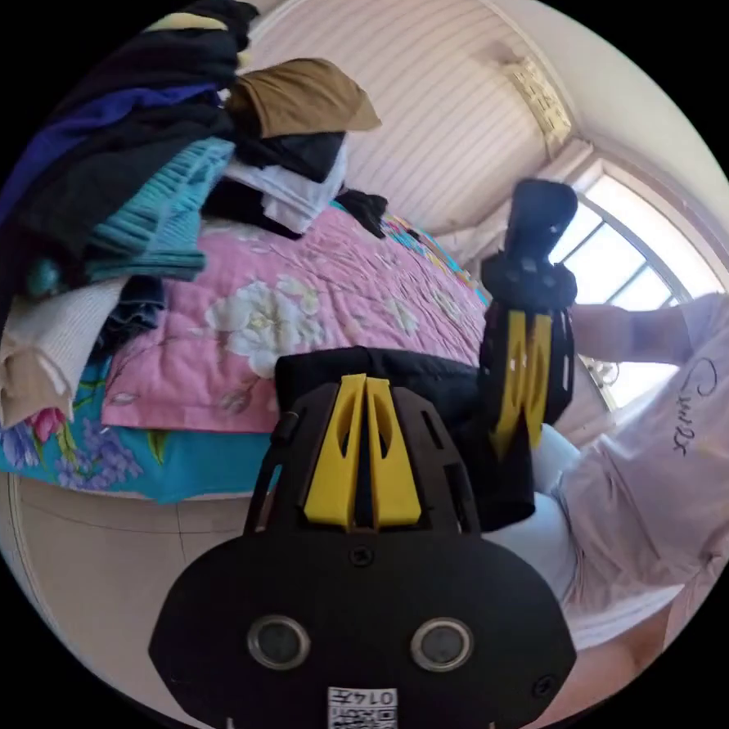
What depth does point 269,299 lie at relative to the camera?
0.303m

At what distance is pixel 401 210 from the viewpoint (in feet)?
7.299

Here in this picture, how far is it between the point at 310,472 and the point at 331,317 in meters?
0.326

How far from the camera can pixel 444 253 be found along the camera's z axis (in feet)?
6.912

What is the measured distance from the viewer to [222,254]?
11.40 inches

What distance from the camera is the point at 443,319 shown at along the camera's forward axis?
0.754 m

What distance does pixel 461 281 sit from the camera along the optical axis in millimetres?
1575

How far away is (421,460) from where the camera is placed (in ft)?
0.243

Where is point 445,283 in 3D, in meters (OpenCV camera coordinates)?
(0.413, -0.419, 1.101)

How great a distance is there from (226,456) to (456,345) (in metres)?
0.633

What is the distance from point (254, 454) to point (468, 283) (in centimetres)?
191.8

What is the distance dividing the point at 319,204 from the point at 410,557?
515 mm

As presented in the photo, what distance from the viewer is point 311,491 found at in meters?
0.065

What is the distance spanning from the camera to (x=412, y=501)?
6.2 centimetres

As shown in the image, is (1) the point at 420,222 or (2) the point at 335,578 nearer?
(2) the point at 335,578

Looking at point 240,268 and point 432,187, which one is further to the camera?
point 432,187

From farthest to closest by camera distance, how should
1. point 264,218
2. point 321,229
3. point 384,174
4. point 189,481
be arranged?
point 384,174, point 321,229, point 264,218, point 189,481

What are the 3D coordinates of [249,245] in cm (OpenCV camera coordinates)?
(-20.0, -21.0, 34.5)

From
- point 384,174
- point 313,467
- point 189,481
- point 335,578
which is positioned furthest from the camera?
point 384,174

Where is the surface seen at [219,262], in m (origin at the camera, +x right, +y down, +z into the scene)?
(-0.211, -0.151, 0.280)

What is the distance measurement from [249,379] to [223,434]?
0.067 meters

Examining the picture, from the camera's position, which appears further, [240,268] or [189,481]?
[240,268]

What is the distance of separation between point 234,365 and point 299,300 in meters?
0.152
